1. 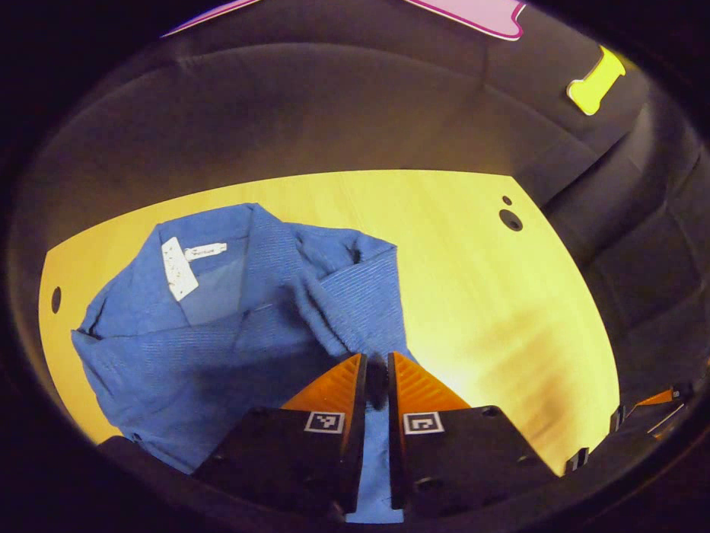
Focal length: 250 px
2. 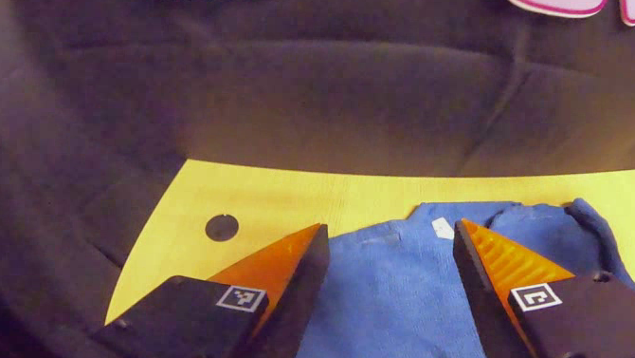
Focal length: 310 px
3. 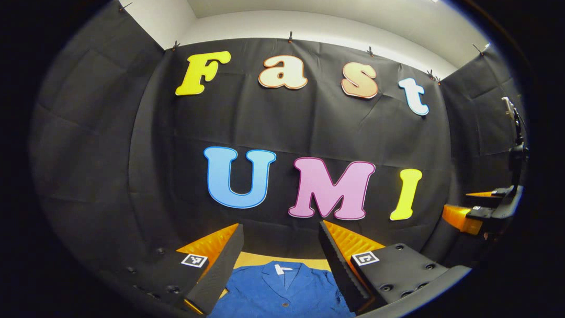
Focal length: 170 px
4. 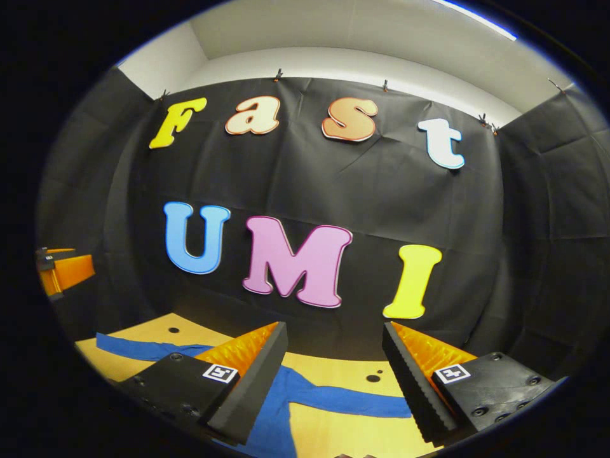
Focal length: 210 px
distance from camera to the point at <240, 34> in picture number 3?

~692 millimetres

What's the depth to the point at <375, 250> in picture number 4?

~608 millimetres

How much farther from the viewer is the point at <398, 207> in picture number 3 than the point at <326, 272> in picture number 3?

~133 millimetres

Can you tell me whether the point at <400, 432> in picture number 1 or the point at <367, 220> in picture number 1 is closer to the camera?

the point at <400, 432> in picture number 1

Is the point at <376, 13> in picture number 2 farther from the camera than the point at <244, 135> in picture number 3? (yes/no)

no

